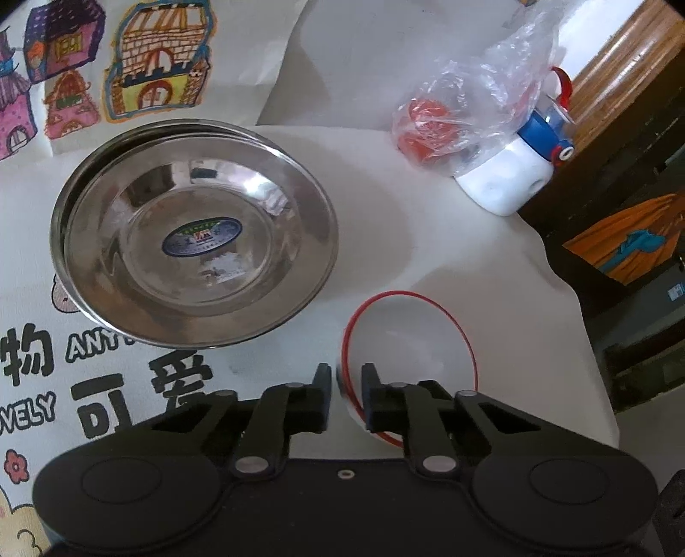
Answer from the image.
Operator: Find the depth of the spot at pixel (x=121, y=138). Reply in plain English.
Robot: The distance between the lens and the spot at pixel (x=121, y=138) is 157 millimeters.
Operator: Find the depth of the spot at pixel (x=415, y=92). Reply in plain English.
Robot: The distance between the lens and the spot at pixel (x=415, y=92) is 296 millimeters.
Operator: Find the depth of the spot at pixel (x=97, y=172). Reply in plain English.
Robot: The distance between the lens and the spot at pixel (x=97, y=172) is 143 millimeters.
Operator: Find the depth of the spot at pixel (x=299, y=29). Reply in plain English.
Robot: The distance between the lens and the spot at pixel (x=299, y=29) is 191 millimeters.
Operator: Find the depth of the spot at pixel (x=551, y=394). Reply in plain English.
Robot: The distance between the lens and the spot at pixel (x=551, y=394) is 259 millimeters.
Operator: Find the depth of the spot at pixel (x=277, y=25). Reply in plain English.
Robot: The distance between the lens and the spot at pixel (x=277, y=25) is 178 millimeters.
Operator: Estimate the distance from the camera to the spot at pixel (x=143, y=129). Reply in plain English.
Robot: From the viewpoint of this photo, the spot at pixel (x=143, y=129) is 168 millimeters away.
